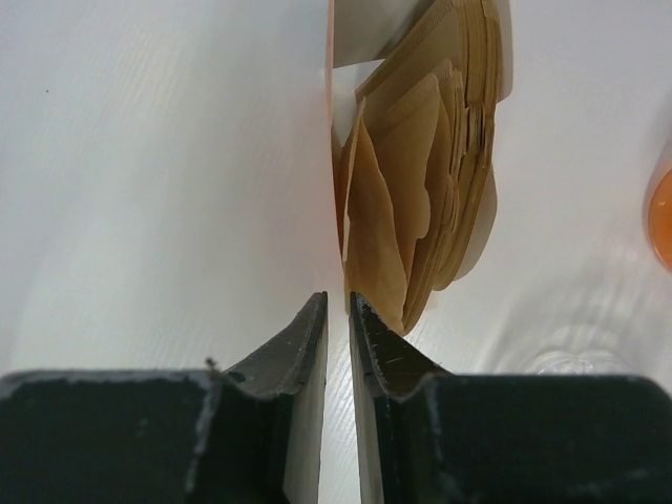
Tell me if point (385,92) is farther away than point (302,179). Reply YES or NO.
NO
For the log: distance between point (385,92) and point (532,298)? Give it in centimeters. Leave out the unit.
15.9
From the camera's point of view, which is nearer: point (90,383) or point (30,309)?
point (90,383)
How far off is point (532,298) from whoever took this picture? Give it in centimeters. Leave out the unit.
25.9
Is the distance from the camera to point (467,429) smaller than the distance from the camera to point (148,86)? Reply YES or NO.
YES
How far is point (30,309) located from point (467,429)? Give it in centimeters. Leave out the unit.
28.7
